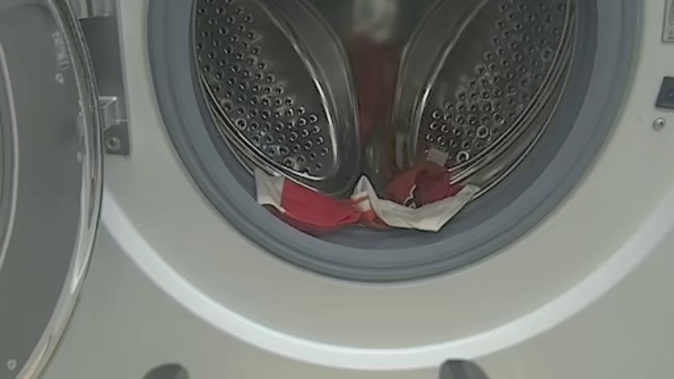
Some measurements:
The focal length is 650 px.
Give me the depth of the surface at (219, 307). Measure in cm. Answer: 52.4
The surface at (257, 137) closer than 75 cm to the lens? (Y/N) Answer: Y
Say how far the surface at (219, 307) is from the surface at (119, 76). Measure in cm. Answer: 19.2
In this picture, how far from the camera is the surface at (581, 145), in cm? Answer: 48.4
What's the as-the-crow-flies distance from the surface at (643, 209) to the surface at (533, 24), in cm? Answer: 15.8
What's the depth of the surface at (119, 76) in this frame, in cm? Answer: 46.3
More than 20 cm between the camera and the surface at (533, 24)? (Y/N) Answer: Y
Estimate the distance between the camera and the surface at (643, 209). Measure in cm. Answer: 49.4
